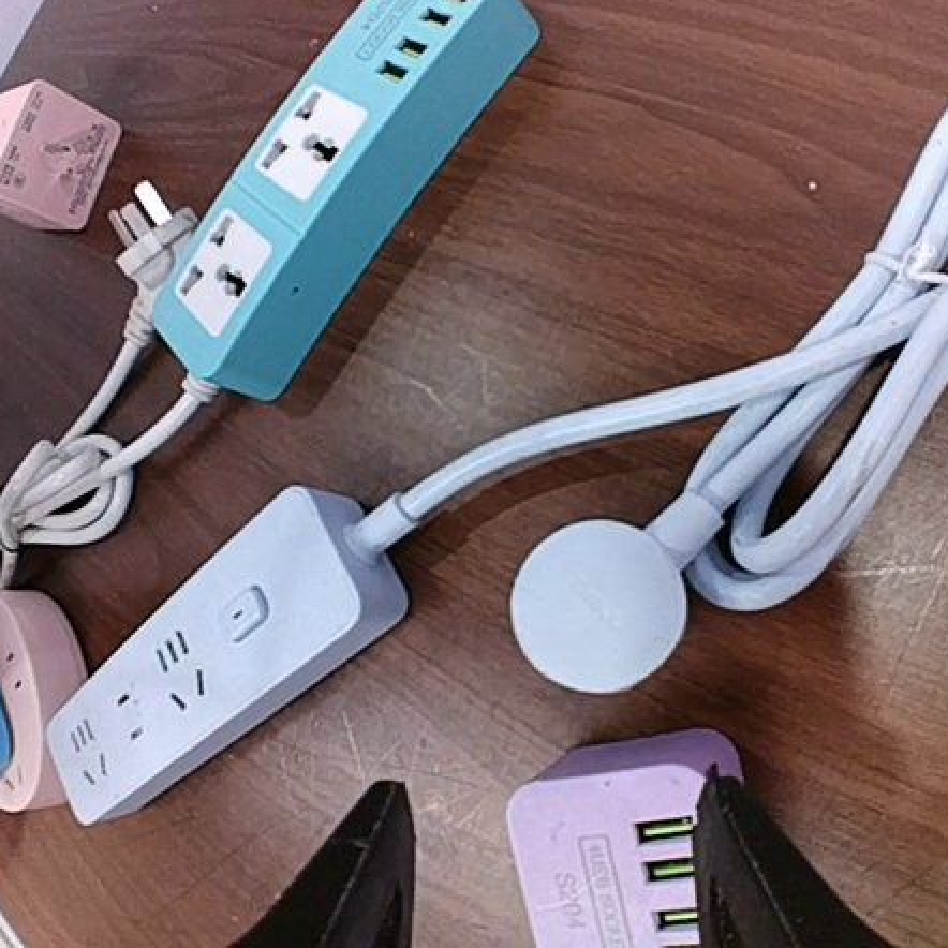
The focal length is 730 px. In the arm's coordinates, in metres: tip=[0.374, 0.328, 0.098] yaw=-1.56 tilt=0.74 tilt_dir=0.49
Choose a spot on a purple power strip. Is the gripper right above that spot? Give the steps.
Purple power strip: at (618, 871)
Going straight down, the gripper lands at: (666, 736)
Offset right in the picture ≈ -0.008 m
Offset up in the picture ≈ -0.030 m
Picture right, in the arm's axes = (cos(yaw), sin(yaw)) = (cos(-1.56), sin(-1.56)) = (0.011, -1.000)
Picture up, in the arm's axes = (-sin(yaw), cos(yaw)) = (1.000, 0.011)
Move = offset right × picture right + offset up × picture up = -0.008 × (0.011, -1.000) + (-0.030) × (1.000, 0.011) = (-0.030, 0.008) m
Goal = tip + move = (0.374, 0.328) + (-0.030, 0.008) = (0.344, 0.336) m
Distance to move = √((-0.030)² + 0.008²) = 0.031 m
Lined up (within 0.02 m)? 0.031 ≥ 0.02, so no
